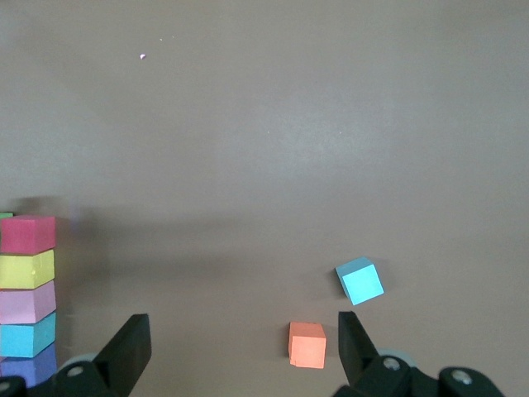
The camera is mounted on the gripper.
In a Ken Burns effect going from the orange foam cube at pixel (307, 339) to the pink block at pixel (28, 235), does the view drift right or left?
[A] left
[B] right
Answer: [A] left
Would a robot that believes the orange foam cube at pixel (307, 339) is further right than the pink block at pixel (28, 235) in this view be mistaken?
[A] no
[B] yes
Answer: [A] no
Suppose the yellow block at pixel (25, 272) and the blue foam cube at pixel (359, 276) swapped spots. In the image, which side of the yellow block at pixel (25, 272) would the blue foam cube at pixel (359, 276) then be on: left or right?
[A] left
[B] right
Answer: [A] left
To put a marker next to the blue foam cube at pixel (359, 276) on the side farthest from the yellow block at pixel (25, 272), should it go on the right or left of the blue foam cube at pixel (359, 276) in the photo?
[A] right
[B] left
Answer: [A] right
